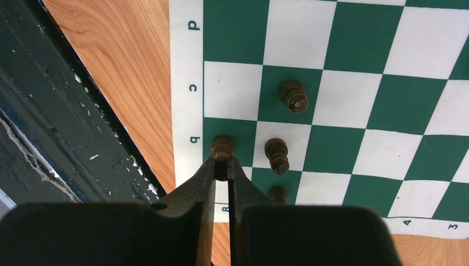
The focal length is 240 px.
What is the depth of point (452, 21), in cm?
13.1
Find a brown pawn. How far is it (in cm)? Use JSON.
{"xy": [293, 97], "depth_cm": 13.0}
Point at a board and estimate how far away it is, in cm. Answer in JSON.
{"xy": [373, 54], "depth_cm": 14.0}
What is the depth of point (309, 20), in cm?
13.5
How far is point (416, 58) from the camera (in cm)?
14.0
